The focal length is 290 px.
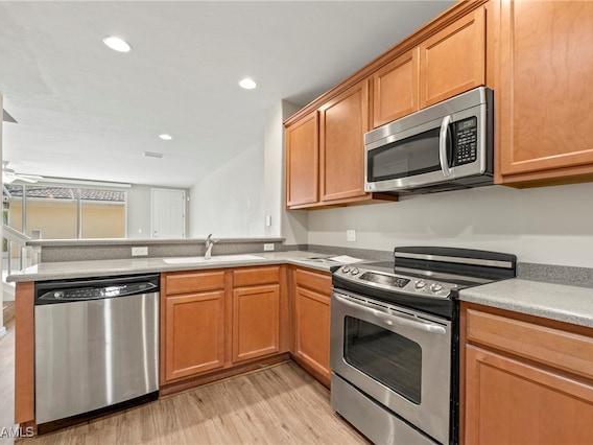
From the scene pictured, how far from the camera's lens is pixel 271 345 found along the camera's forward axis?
2446 mm

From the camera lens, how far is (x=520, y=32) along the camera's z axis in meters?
1.31

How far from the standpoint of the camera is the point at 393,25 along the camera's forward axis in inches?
77.9

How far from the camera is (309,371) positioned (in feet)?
7.70

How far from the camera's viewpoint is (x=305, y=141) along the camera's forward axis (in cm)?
278

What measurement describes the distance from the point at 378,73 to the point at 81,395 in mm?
2740

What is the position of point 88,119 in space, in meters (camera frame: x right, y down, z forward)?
(-2.60, -1.28, 3.68)

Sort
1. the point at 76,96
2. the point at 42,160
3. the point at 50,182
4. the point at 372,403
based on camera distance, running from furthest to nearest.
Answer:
the point at 50,182 > the point at 42,160 > the point at 76,96 > the point at 372,403

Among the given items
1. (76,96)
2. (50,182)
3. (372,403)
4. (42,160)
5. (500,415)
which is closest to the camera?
(500,415)

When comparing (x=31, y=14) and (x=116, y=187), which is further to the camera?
(x=116, y=187)

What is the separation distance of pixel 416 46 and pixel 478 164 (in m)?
0.87

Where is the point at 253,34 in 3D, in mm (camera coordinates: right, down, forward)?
(-304, -1314, 2066)

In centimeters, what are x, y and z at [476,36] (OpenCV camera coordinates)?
(89, -93, 146)

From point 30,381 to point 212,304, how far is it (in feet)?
3.42

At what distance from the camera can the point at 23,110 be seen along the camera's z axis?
133 inches

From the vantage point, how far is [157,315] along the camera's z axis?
6.41 ft

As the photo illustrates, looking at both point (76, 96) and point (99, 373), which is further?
point (76, 96)

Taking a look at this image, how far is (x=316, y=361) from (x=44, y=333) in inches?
66.5

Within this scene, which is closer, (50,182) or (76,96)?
(76,96)

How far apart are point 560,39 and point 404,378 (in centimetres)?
163

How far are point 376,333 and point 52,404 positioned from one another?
1.86 metres

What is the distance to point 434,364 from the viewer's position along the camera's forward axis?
1.30 meters

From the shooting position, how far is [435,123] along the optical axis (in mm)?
1600
